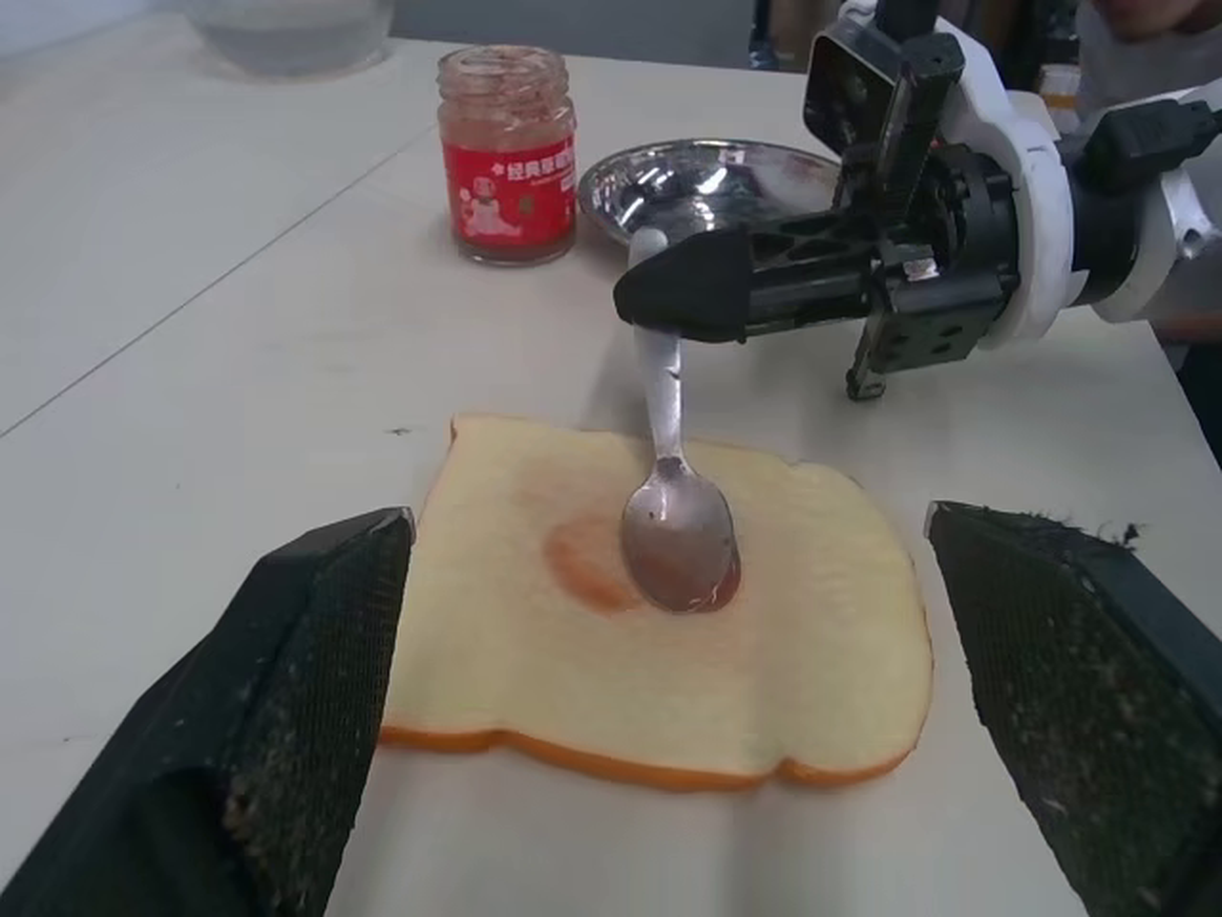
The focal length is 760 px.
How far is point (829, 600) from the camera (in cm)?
19.0
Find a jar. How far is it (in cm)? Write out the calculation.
Location: (506, 119)
Opposite edges: (504, 45), (512, 263)
Span in the image = sqrt((512 - 504)^2 + (263 - 45)^2) = 218 px
Real span ≈ 9.0 cm
Distance from the camera = focal length * real span / span in the image = 760 * 9.0 / 218 = 31.4 cm
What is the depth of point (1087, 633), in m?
0.07
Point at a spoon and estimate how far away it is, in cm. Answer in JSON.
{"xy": [676, 530], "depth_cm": 19.6}
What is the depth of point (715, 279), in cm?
20.5
